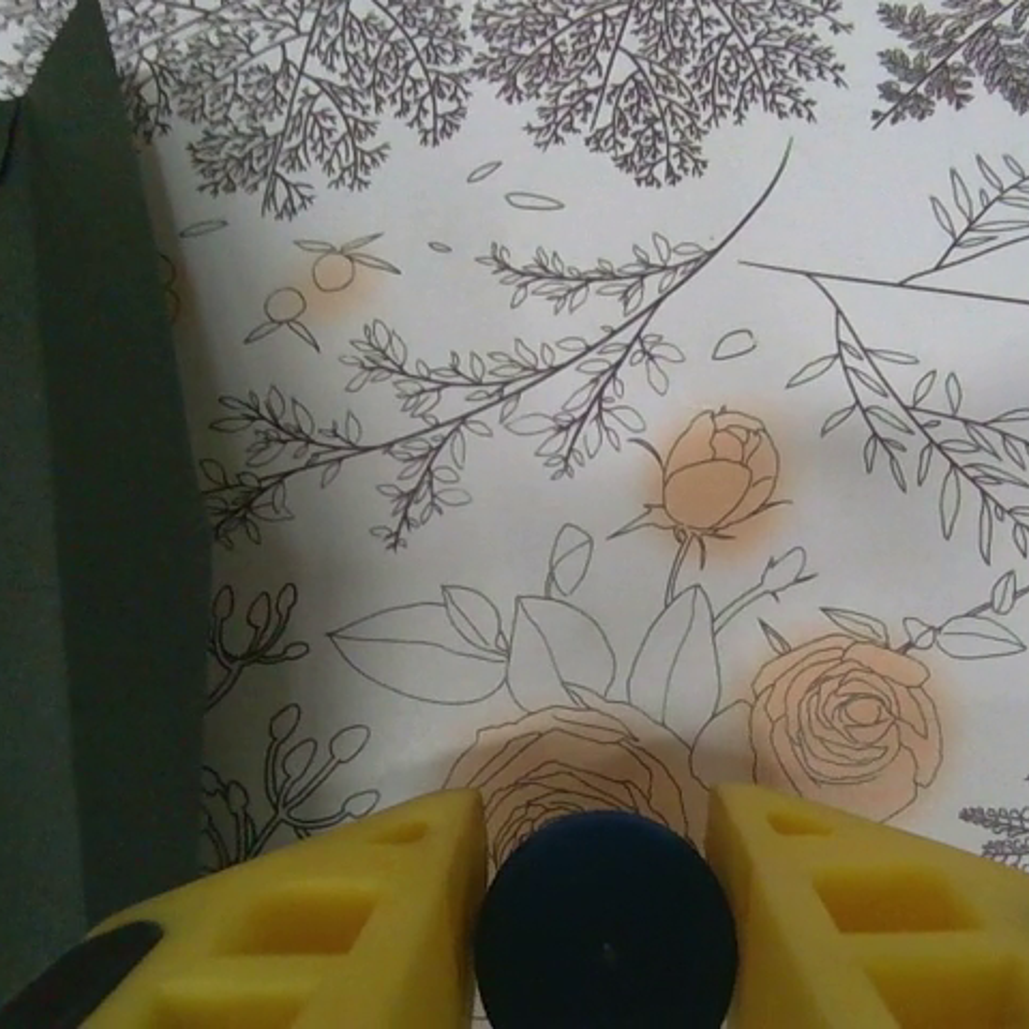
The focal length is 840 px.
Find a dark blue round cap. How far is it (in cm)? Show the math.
Pixel: (607, 920)
Edges: (479, 920), (732, 920)
Size in pixels = 732 - 479 = 253 px
Physical size ≈ 2.4 cm
Distance from the camera = focal length · physical size / size in pixels = 840 · 2.4 / 253 = 8.0 cm
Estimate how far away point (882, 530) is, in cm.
12.0
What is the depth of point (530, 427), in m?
0.124
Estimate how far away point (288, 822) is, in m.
0.115
